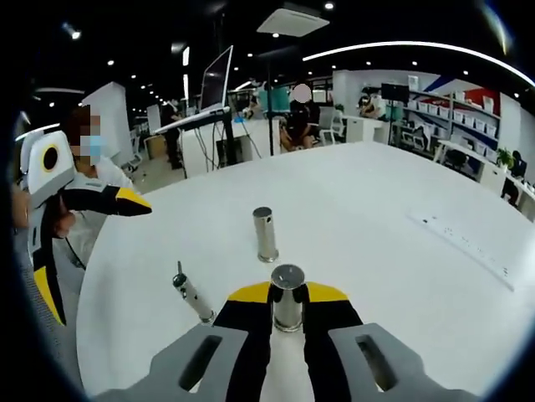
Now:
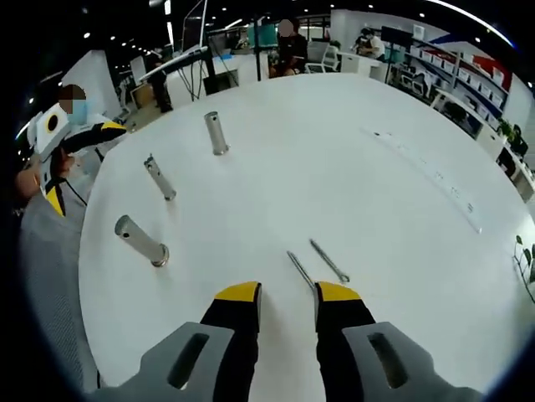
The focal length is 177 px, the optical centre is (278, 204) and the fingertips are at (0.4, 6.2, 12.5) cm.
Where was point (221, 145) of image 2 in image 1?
[270, 250]
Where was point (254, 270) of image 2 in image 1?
out of view
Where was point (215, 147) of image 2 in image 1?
[260, 250]
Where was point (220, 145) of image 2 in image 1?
[268, 249]
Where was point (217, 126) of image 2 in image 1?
[270, 229]
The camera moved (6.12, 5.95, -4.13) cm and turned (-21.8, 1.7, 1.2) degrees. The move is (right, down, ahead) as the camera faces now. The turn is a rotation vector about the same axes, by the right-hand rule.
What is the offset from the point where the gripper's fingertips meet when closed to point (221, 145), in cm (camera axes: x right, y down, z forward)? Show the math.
In image 1: (270, 250)
Lens distortion: too large to triangulate
Depth by eye: about 23.8 cm
Right of the camera: about -8.3 cm
Down from the camera: about -8.5 cm
From the fingertips = (right, down, depth) - fingertips = (-8.3, -8.5, 23.8) - (0.4, 6.2, 12.5) = (-8.7, -14.7, 11.3) cm
Between the fingers? no
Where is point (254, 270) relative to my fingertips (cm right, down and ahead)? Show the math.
In image 1: out of view, so can't triangulate
Depth by eye: about 14.5 cm
Right of the camera: about -2.1 cm
Down from the camera: about 5.8 cm
From the fingertips = (right, down, depth) - fingertips = (-2.1, 5.8, 14.5) - (0.4, 6.2, 12.5) = (-2.5, -0.4, 2.0) cm
Between the fingers? no
